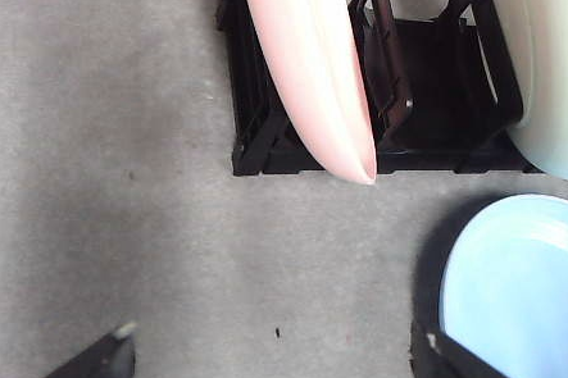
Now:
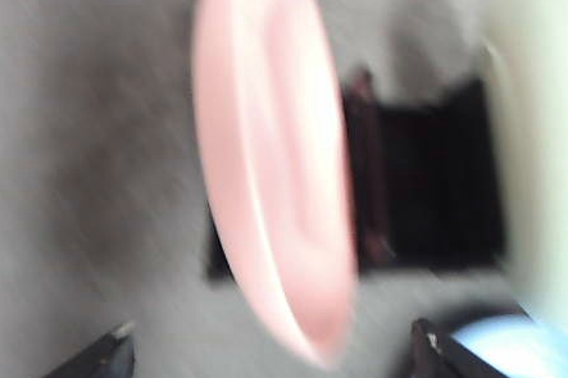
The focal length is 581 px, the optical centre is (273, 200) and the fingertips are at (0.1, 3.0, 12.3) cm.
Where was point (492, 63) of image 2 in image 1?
out of view
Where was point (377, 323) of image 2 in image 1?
[401, 212]
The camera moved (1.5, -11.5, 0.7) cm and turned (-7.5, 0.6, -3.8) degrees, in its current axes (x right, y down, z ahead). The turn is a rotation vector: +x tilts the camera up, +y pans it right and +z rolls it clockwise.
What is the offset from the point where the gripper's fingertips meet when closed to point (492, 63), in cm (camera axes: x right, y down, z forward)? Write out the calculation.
Same point in image 1: out of view, so can't triangulate
Depth ~ 30.0 cm
Right of the camera = (x - centre x) * depth / focal length = (492 - 273) * 30.0 / 581 = 11.3 cm
Down from the camera = (y - centre y) * depth / focal length = (63 - 200) * 30.0 / 581 = -7.1 cm
Offset = (right, down, depth) - fingertips = (11.3, -7.1, 30.0) - (0.1, 3.0, 12.3) = (11.2, -10.1, 17.7) cm
Between the fingers? no
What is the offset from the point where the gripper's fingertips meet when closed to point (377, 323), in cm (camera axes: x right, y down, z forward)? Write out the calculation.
Same point in image 1: (401, 212)
Lens distortion: small
Without the rotation = (401, 212) rotated by (7.5, -0.6, 3.8) degrees = (397, 144)
Disparity in y = 144 - 323 = -179 px
Pixels from centre = 144 - 200 = -56 px
Depth = (focal length * move down - pixels from centre * move ahead) / disparity = (581 * (-11.5) - (-56) * 0.7) / (-179) = (-6681.5 - (-39.2)) / (-179) = -6642.3 / (-179) = 37.1 cm
Right of the camera = (x - centre x) * depth / focal length = (377 - 273) * 37.1 / 581 = 6.6 cm
Down from the camera = (y - centre y) * depth / focal length = (323 - 200) * 37.1 / 581 = 7.9 cm
Offset = (right, down, depth) - fingertips = (6.6, 7.9, 37.1) - (0.1, 3.0, 12.3) = (6.5, 4.9, 24.8) cm
Between the fingers? no
